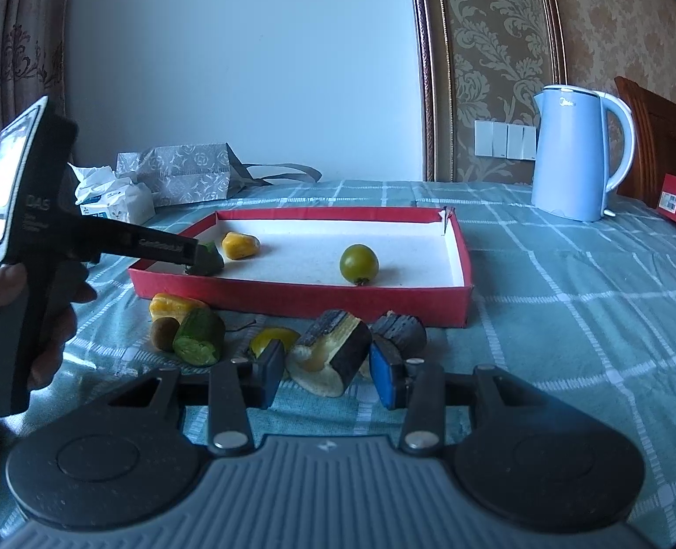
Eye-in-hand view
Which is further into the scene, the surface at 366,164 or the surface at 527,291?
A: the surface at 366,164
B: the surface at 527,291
A: the surface at 366,164
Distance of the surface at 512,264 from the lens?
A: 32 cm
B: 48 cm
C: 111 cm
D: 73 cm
A: 32 cm
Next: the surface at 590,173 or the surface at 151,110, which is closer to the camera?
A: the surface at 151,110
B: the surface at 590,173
B: the surface at 590,173
